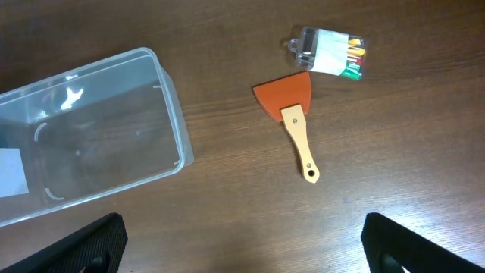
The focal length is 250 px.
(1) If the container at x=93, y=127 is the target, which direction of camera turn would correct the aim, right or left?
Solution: Left
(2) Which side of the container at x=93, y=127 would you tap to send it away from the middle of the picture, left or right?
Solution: Right
